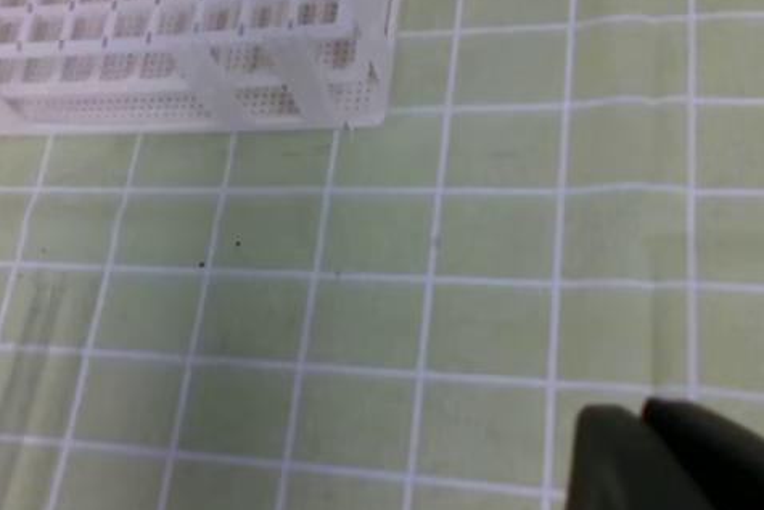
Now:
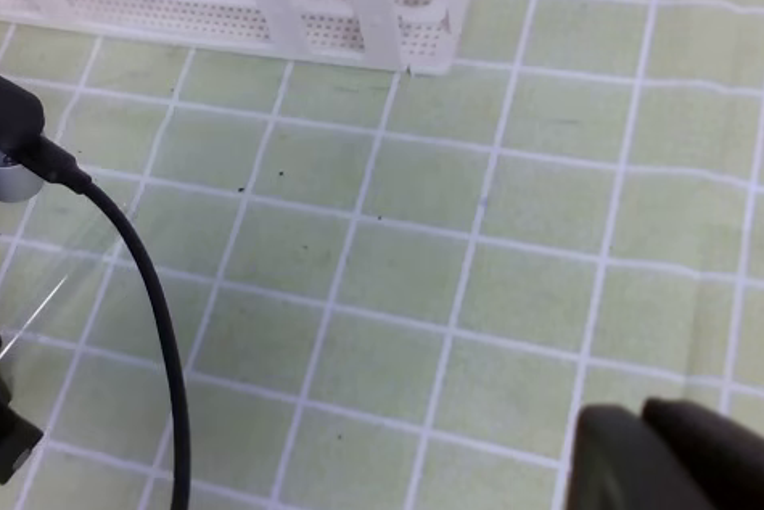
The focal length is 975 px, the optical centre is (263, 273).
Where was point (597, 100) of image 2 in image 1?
[529, 129]
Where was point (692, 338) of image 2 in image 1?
[653, 349]
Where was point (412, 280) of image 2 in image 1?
[377, 330]
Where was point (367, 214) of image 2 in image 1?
[326, 271]
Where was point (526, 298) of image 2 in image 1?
[488, 332]
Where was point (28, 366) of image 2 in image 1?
[18, 469]
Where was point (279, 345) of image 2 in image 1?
[257, 412]
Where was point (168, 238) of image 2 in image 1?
[138, 323]
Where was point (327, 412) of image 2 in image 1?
[311, 472]
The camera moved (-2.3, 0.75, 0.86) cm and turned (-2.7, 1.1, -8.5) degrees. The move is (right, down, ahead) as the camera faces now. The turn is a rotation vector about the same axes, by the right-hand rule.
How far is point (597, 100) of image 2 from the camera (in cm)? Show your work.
In image 1: (529, 129)
Lens distortion: small
Corrected for the turn = (529, 129) rotated by (2.7, -1.1, 8.5) degrees = (533, 123)
Parallax in x = 533 - 597 = -64 px
Pixels from centre = 533 - 263 = 270 px
Depth = (focal length * move right - pixels from centre * move ahead) / parallax = (975 * (-2.3) - 270 * 0.86) / (-64) = (-2242.5 - 232.2) / (-64) = -2474.7 / (-64) = 38.7 cm
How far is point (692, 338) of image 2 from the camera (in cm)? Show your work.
In image 1: (653, 349)
Lens distortion: small
Corrected for the turn = (653, 349) rotated by (2.7, -1.1, 8.5) degrees = (618, 357)
Parallax in x = 618 - 692 = -74 px
Pixels from centre = 618 - 263 = 355 px
Depth = (focal length * move right - pixels from centre * move ahead) / parallax = (975 * (-2.3) - 355 * 0.86) / (-74) = (-2242.5 - 305.3) / (-74) = -2547.8 / (-74) = 34.4 cm
